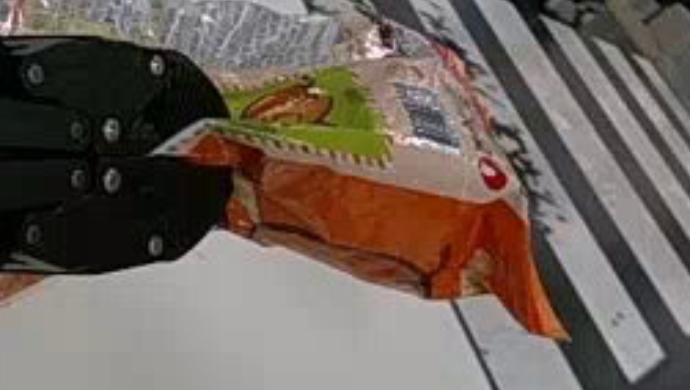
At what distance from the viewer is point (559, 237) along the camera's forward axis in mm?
2395

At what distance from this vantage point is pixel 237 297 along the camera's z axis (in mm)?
404

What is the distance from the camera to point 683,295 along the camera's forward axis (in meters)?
2.865

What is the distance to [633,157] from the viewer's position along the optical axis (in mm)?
3581

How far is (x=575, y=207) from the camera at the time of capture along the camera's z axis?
2.656m

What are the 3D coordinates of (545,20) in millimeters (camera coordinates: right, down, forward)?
(1437, -1250, 4062)

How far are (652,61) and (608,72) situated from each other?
192.8cm

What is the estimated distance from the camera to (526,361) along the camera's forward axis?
1.814 m

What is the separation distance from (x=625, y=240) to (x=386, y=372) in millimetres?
2698

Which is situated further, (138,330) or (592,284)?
(592,284)

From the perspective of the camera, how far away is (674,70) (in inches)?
240.34

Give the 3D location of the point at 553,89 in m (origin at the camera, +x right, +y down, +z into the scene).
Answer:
(1.231, -0.622, 3.365)

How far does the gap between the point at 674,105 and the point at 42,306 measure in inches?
236.95

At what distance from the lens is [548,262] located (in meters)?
2.228

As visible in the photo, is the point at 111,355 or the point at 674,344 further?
the point at 674,344

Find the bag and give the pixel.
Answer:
(372,221)

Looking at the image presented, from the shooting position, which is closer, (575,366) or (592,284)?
(575,366)

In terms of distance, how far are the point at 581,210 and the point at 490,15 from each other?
4.548 feet
